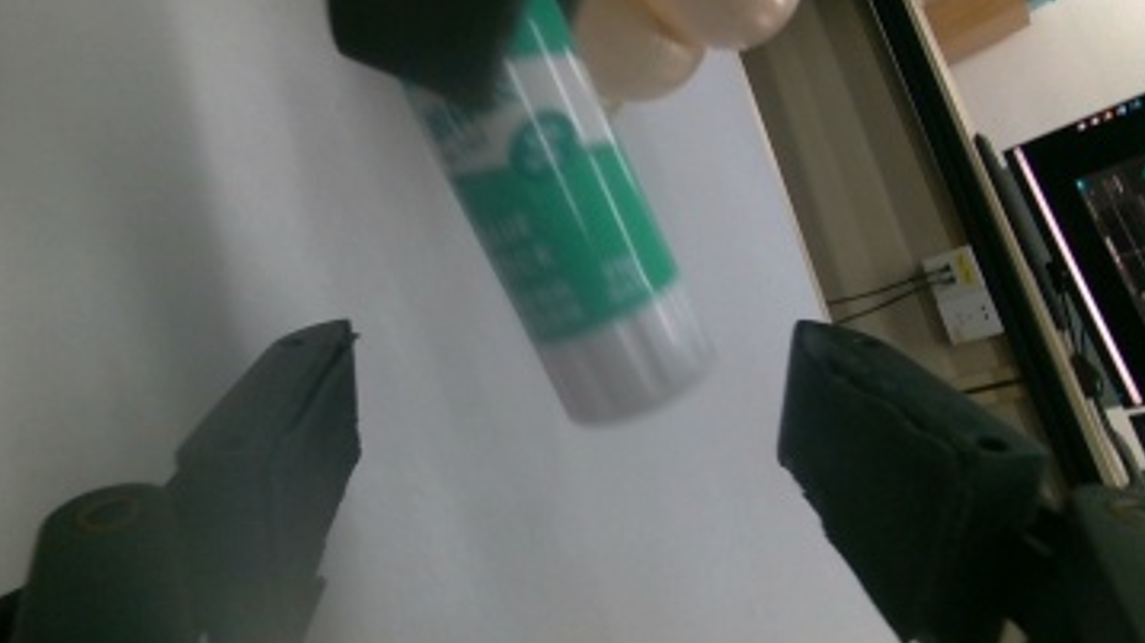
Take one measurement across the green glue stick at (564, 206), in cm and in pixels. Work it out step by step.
Physical size ~ 2.3 cm
Endpoints: (484, 245), (631, 174)
Size in the image = sqrt((631 - 484)**2 + (245 - 174)**2) = 163 px
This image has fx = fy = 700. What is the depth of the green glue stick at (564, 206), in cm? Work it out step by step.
Depth = focal length * physical size / size in the image = 700 * 2.3 / 163 = 9.9 cm
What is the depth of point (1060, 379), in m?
1.18
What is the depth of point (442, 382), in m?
0.18
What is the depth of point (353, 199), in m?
0.18
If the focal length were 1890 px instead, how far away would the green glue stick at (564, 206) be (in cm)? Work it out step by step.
Depth = focal length * physical size / size in the image = 1890 * 2.3 / 163 = 26.7 cm
